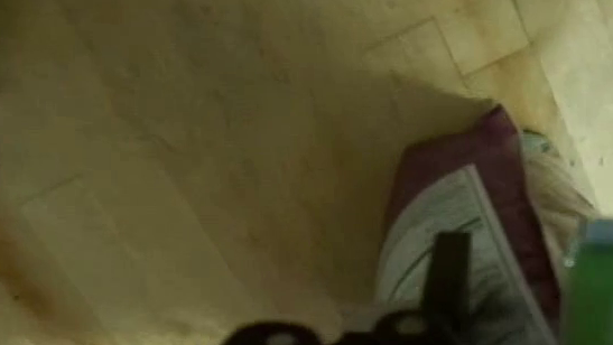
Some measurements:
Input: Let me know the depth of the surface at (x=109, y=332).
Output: Roughly 27.7 cm.
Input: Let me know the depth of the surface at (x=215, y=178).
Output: Roughly 25.9 cm.
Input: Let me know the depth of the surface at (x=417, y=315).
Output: Roughly 12.6 cm.
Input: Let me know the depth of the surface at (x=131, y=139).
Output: Roughly 25.6 cm.
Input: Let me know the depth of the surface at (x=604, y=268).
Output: Roughly 13.0 cm.
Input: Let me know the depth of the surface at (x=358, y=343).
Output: Roughly 12.6 cm.
